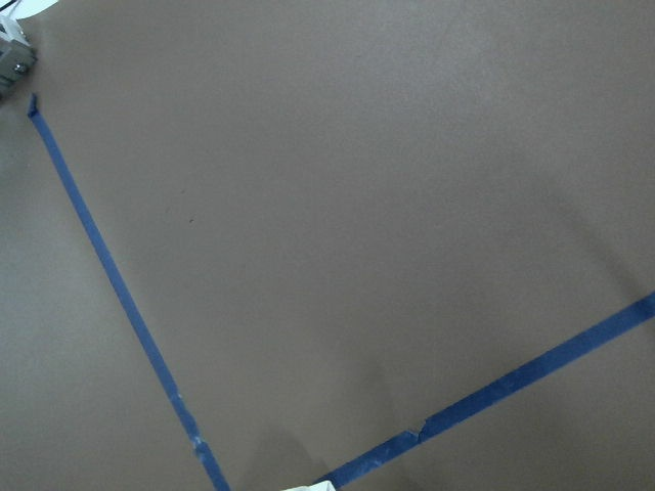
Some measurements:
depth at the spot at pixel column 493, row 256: 25.3 cm
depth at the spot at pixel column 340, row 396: 27.7 cm
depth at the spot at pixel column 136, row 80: 34.1 cm
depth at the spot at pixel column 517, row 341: 24.7 cm
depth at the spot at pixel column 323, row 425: 27.9 cm
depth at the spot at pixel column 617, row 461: 22.8 cm
